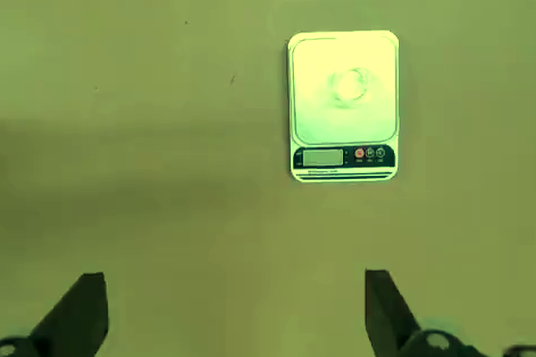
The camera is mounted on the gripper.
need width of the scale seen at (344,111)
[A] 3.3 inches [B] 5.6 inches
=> B
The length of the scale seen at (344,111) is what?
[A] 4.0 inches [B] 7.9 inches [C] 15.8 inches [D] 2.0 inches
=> B
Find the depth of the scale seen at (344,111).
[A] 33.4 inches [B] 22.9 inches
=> B
